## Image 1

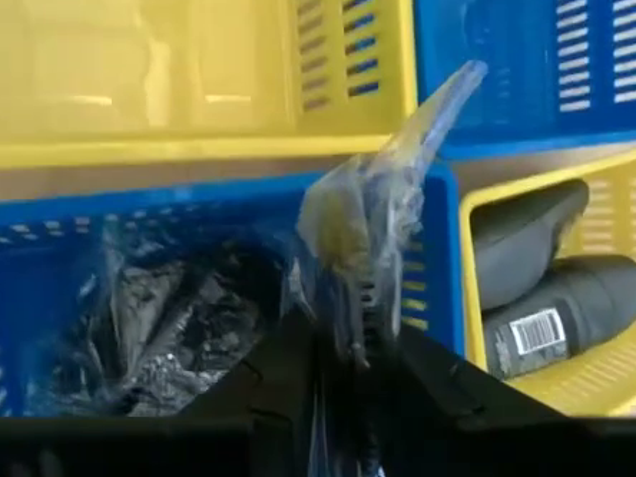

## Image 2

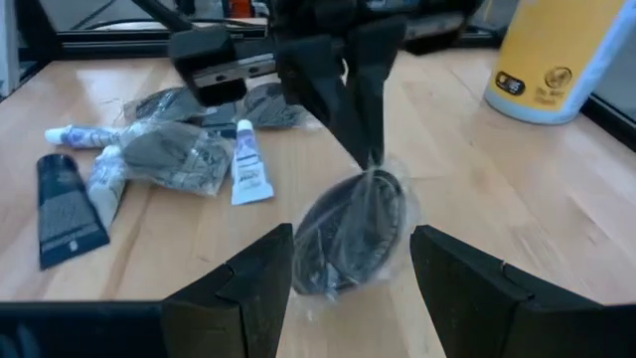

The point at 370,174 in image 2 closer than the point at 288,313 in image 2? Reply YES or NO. YES
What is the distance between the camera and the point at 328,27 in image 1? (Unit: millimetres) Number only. 158
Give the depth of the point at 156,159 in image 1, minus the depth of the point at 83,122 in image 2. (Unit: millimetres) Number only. -257
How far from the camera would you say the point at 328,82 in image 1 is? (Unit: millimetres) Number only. 161
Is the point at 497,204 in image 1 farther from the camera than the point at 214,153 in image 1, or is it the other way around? point at 497,204 in image 1
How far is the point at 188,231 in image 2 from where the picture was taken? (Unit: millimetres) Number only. 256
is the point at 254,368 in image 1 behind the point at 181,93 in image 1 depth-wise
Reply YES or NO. NO
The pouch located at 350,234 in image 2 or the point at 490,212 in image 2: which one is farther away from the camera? point at 490,212 in image 2
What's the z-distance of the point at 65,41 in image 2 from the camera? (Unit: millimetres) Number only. 491
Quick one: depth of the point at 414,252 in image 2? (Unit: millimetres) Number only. 104
